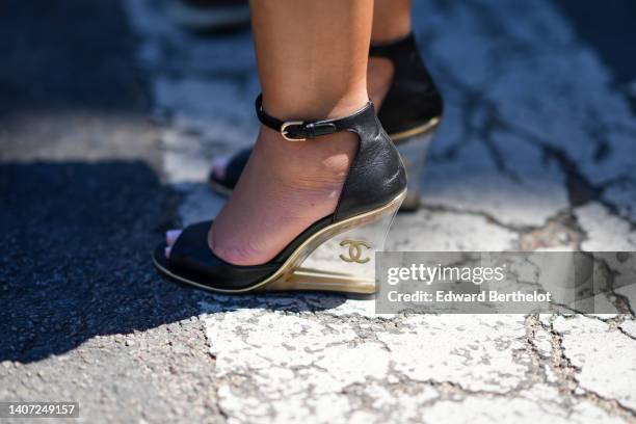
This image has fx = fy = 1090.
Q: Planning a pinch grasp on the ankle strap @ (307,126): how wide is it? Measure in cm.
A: 1.4 cm
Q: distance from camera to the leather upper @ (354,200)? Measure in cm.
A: 90.4 cm
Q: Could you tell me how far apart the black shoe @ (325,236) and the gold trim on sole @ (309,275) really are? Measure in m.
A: 0.044 m
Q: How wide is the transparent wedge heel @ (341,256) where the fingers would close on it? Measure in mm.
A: 65 mm
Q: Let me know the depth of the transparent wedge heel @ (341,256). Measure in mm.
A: 945 mm
